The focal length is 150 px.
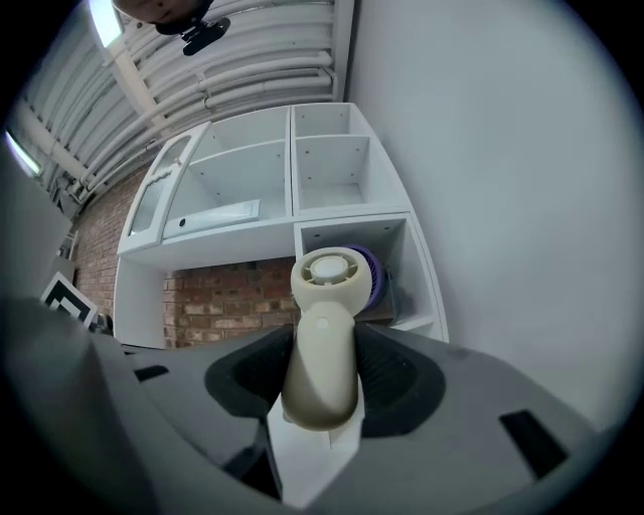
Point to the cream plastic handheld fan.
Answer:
(323, 301)

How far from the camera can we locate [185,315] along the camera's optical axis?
55.3cm

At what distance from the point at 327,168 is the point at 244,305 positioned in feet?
2.227

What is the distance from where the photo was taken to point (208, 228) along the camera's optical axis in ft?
1.113

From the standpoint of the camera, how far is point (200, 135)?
0.488 metres

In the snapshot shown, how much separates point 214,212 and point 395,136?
869 mm

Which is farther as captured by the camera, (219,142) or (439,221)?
(219,142)

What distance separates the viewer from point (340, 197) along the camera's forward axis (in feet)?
2.208

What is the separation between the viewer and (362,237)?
425 millimetres

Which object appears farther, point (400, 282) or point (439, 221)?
point (439, 221)

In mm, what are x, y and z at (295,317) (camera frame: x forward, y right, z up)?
(577, -108, -265)

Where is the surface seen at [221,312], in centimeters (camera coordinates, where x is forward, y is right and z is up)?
(57.0, -43.9, -26.8)

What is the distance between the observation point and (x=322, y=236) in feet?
1.267

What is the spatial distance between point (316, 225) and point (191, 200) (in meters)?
0.532

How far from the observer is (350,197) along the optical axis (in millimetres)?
674

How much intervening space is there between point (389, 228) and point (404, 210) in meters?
0.061

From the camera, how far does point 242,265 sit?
0.641 meters
